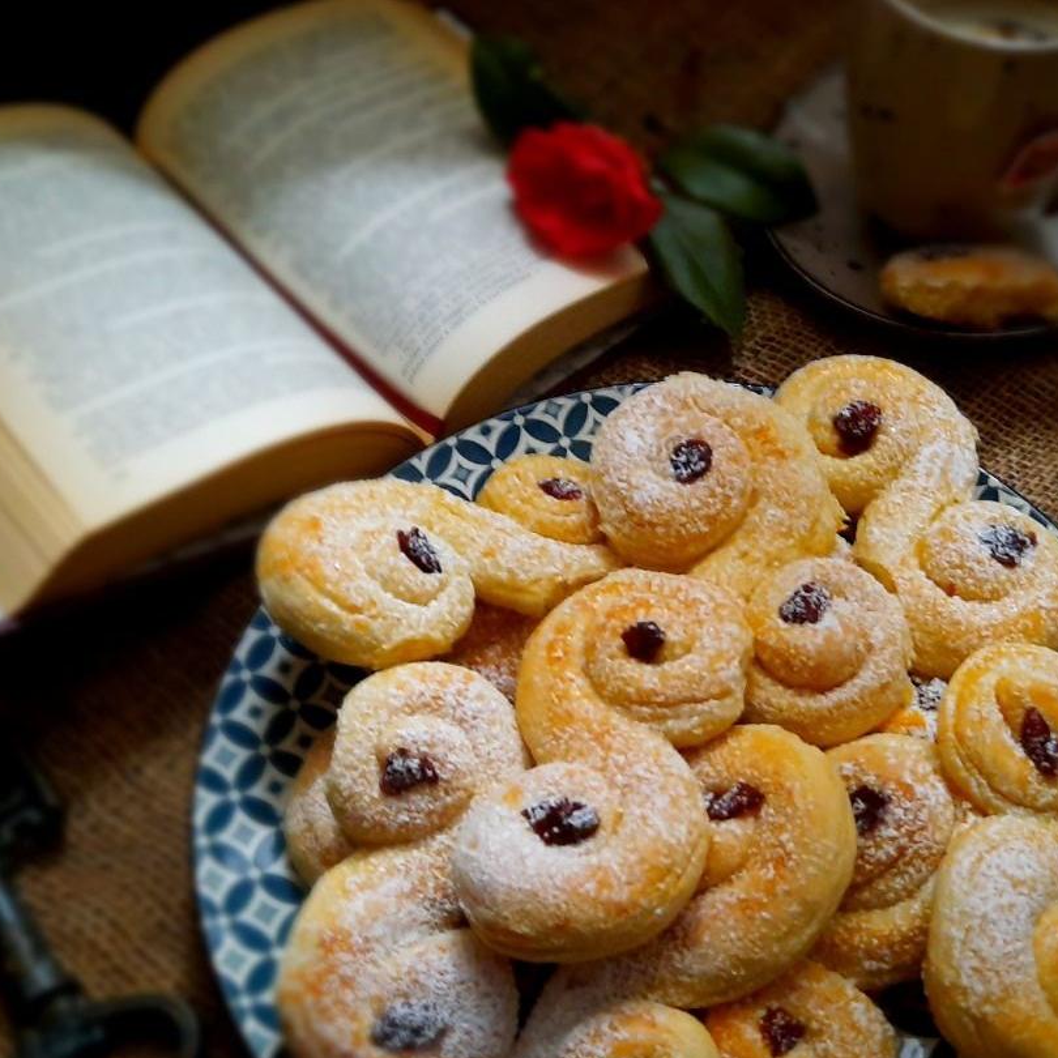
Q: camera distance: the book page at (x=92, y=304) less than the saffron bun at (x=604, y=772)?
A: Nope
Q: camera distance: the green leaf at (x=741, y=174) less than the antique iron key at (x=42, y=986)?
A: Nope
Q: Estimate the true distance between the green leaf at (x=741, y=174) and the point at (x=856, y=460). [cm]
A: About 13.2 centimetres
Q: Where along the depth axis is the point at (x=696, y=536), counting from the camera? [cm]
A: About 54.5 centimetres
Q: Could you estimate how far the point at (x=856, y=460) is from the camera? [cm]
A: About 56.3 centimetres
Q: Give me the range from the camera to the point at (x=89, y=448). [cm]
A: About 57.7 centimetres
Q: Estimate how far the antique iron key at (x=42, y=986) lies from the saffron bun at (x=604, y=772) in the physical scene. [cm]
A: About 16.2 centimetres
